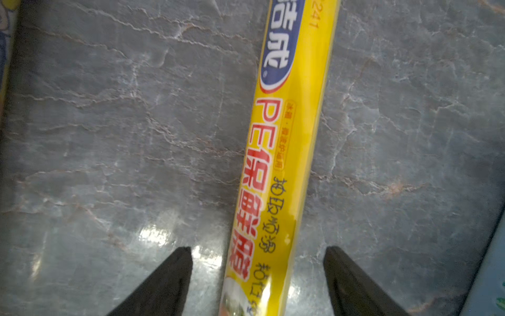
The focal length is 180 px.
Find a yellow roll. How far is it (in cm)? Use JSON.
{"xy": [284, 153], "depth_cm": 9.0}
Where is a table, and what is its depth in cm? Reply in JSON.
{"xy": [109, 137], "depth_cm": 11.1}
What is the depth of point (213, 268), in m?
0.129
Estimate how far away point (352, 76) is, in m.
0.136
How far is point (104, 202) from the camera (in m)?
0.113
